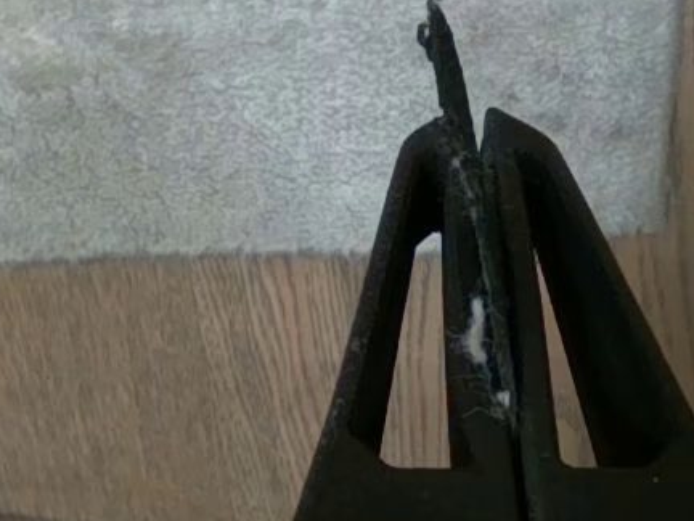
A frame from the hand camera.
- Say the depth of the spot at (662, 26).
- 43.6 cm.
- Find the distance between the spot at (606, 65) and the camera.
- 43.9 cm.
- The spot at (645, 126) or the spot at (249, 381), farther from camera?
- The spot at (249, 381).
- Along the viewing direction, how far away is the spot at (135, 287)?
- 52.0 cm.
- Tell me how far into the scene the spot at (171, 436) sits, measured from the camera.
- 56.3 cm.
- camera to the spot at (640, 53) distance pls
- 43.8 cm.
